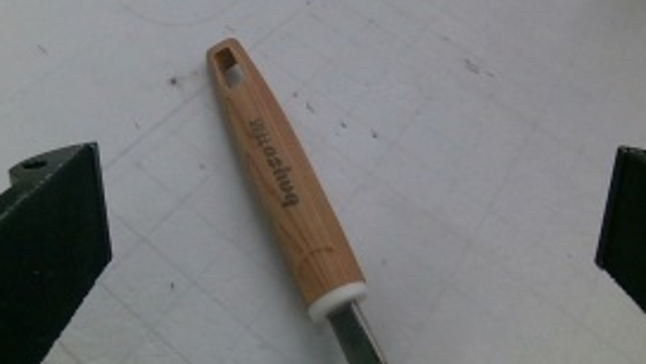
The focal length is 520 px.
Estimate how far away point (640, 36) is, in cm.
30.4
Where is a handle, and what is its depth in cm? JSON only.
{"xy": [314, 243], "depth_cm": 16.6}
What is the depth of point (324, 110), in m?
0.227
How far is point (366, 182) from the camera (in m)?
0.210
